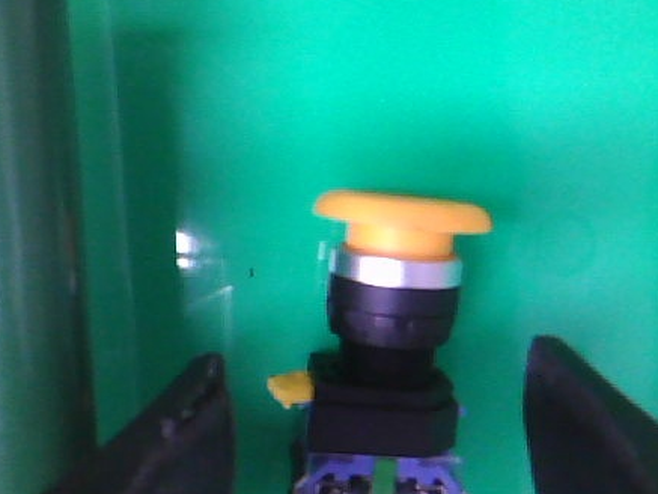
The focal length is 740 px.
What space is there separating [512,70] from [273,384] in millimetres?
92

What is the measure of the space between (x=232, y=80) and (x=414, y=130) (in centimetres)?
4.3

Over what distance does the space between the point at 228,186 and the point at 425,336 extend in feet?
0.181

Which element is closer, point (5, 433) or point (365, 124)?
point (5, 433)

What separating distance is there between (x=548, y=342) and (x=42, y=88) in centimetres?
8.6

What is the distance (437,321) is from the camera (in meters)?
0.152

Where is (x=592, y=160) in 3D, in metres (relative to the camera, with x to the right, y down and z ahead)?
(0.064, -0.021, 0.177)

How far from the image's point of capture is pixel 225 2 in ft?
0.542

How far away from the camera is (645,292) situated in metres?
0.179

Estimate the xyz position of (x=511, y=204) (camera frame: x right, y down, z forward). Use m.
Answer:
(0.044, -0.010, 0.175)

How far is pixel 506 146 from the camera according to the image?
0.175 meters

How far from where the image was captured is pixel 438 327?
0.152 metres

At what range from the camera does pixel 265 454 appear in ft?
0.556

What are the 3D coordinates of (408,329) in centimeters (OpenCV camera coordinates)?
(1.6, 1.6, 14.9)

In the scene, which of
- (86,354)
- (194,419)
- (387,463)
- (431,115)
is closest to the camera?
(194,419)

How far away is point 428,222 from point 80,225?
0.213 feet

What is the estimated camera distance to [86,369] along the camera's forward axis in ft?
0.402

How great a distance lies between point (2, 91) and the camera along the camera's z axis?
0.360 feet

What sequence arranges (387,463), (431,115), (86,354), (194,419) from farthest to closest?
(431,115) > (387,463) > (86,354) > (194,419)

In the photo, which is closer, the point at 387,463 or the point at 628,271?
the point at 387,463

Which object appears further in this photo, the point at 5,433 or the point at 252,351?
the point at 252,351

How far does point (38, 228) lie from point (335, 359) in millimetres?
72

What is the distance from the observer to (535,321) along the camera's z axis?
0.176m
